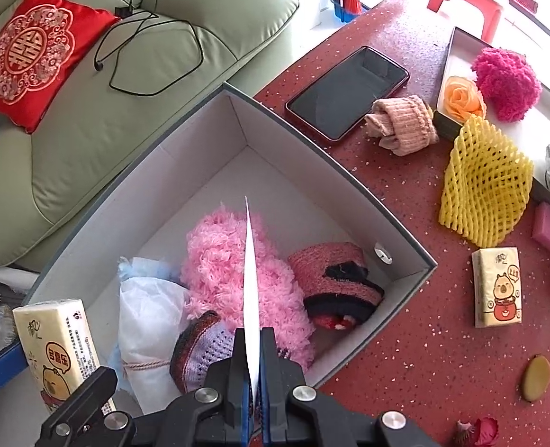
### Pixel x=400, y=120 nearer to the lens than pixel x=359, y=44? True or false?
true

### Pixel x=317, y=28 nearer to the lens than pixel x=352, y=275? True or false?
false

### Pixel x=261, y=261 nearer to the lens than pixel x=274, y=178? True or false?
true

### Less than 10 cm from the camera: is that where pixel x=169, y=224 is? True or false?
false

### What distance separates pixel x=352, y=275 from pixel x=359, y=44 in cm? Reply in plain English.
About 31.9 cm.

